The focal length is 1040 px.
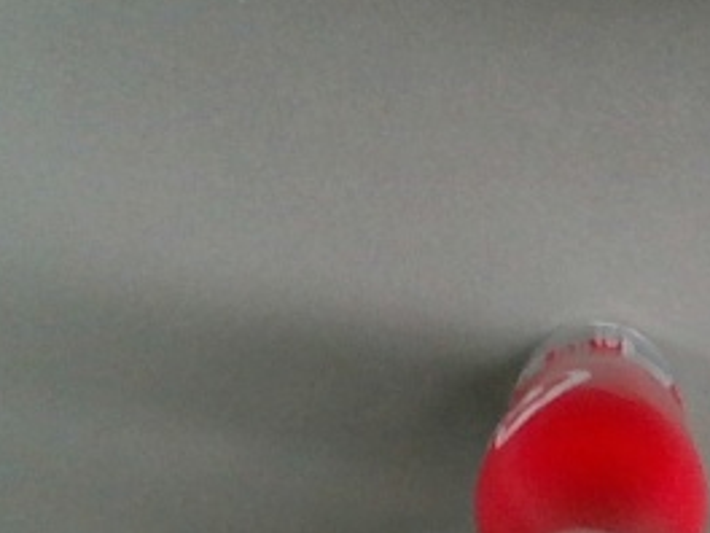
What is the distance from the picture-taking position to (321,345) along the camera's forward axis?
0.324m

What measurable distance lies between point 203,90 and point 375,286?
0.252 ft

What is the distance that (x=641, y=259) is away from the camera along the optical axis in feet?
0.987

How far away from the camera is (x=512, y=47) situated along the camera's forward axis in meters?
0.303

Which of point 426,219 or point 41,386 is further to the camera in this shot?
point 41,386

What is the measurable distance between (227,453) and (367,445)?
0.144 feet

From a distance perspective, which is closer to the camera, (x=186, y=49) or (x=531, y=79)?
(x=531, y=79)

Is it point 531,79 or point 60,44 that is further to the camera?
point 60,44

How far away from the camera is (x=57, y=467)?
13.63 inches

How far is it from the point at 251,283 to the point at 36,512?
10.3cm

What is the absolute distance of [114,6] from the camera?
32.8cm

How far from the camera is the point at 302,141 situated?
0.320 meters

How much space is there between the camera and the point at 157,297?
0.334 meters

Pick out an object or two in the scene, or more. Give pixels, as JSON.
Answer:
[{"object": "bottle", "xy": [590, 515]}]

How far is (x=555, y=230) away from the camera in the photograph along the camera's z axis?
0.306 metres

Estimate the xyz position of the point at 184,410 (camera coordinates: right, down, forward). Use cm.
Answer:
(-5.1, 4.5, 33.6)

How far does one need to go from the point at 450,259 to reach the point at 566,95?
0.195 feet

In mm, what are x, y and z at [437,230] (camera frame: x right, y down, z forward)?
(25, -11, 313)
